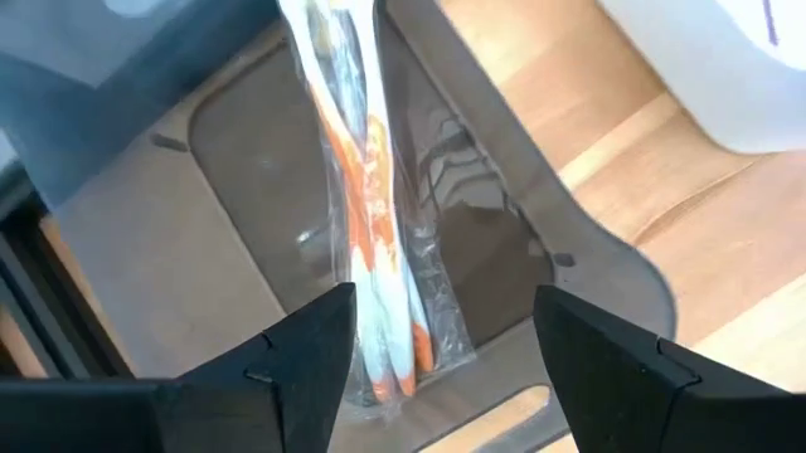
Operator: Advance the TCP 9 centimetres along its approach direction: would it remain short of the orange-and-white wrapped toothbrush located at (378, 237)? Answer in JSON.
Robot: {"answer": false}
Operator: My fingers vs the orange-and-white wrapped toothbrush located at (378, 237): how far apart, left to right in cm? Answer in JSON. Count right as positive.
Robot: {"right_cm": -2.1}
